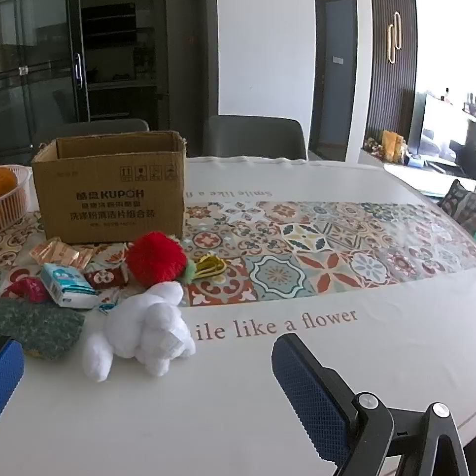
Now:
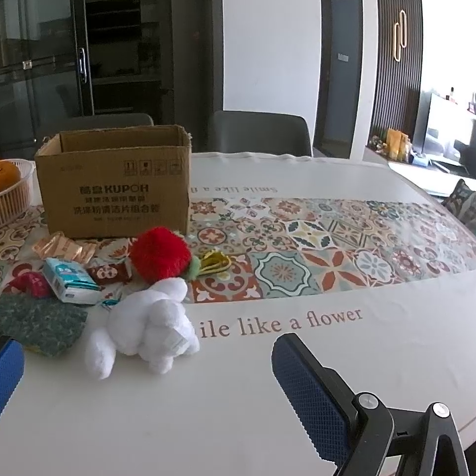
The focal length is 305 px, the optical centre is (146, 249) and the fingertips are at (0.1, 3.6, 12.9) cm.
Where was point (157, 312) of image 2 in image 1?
[153, 315]
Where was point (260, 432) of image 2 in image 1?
[255, 431]
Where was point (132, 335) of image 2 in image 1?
[129, 339]
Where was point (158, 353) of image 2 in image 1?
[155, 355]
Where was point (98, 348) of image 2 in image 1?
[96, 351]
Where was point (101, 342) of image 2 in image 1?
[98, 345]
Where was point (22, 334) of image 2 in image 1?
[21, 338]
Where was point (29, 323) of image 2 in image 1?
[27, 327]
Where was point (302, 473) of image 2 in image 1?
[295, 471]
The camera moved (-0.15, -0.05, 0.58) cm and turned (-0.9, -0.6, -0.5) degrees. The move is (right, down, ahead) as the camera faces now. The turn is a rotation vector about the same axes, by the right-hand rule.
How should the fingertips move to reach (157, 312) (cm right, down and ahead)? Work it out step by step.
In image 1: (153, 315)
Lens distortion: small
With the camera's turn undone = (153, 315) rotated by (0.9, 0.6, 0.5) degrees = (156, 310)
Parallax in y = 310 − 312 = -2 px, too small to triangulate
Depth by eye ≈ 28.8 cm
Right of the camera = (x − centre x) × depth ÷ focal length = (157 − 146) × 28.8 ÷ 305 = 1.0 cm
Down from the camera = (y − centre y) × depth ÷ focal length = (312 − 249) × 28.8 ÷ 305 = 5.9 cm
Offset = (right, down, depth) − fingertips = (1.0, 5.9, 28.8) − (0.1, 3.6, 12.9) = (0.9, 2.3, 15.9) cm
Between the fingers? no
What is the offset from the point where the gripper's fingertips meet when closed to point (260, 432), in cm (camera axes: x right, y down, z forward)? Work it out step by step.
In image 1: (255, 431)
Lens distortion: too large to triangulate
Depth by eye ≈ 23.0 cm
Right of the camera ≈ 10.5 cm
Down from the camera ≈ 16.9 cm
Offset = (right, down, depth) − fingertips = (10.5, 16.9, 23.0) − (0.1, 3.6, 12.9) = (10.4, 13.3, 10.1) cm
Between the fingers? no
